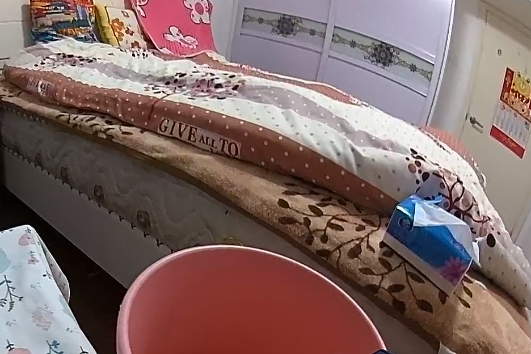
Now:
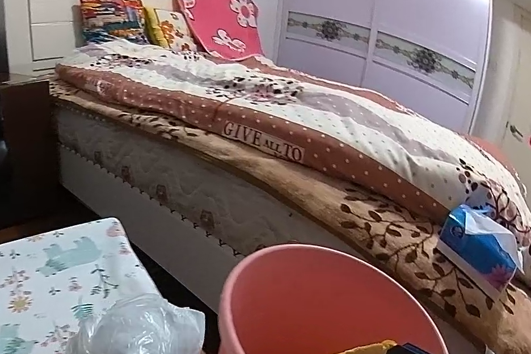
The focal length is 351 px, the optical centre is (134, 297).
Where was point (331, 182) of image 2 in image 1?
[269, 176]
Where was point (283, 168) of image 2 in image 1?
[219, 164]
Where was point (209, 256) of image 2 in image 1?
[147, 256]
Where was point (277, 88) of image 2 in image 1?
[218, 83]
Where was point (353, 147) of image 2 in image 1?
[292, 140]
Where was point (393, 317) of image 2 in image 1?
[330, 319]
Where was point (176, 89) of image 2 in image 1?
[114, 87]
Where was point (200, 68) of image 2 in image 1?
[143, 65]
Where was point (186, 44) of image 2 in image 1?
[136, 41]
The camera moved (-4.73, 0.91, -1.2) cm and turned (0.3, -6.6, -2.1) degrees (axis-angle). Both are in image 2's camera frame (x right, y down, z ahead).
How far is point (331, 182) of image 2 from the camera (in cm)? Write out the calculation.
In image 1: (269, 176)
Lens distortion: too large to triangulate
Estimated depth ≈ 50.8 cm
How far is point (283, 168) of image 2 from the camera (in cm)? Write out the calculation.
In image 1: (219, 164)
Lens distortion: too large to triangulate
Estimated depth ≈ 54.5 cm
